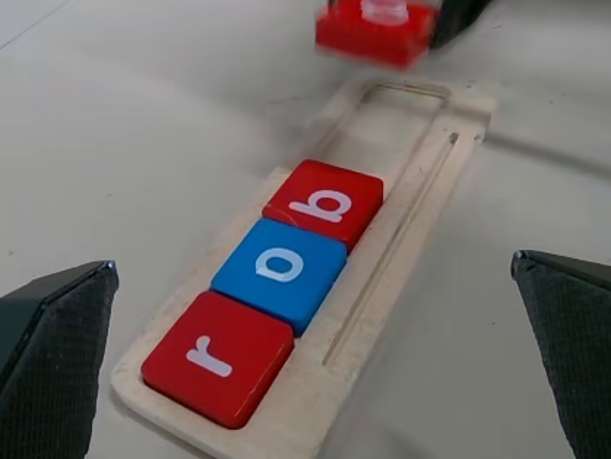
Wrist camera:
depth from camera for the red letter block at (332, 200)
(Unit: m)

roughly 0.184 m

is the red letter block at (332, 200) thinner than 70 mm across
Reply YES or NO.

YES

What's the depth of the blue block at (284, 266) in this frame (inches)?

roughly 6.6 in

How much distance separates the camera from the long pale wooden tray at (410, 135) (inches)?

roughly 8.5 in

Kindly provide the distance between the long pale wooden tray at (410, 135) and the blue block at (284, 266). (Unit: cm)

roughly 8.3 cm

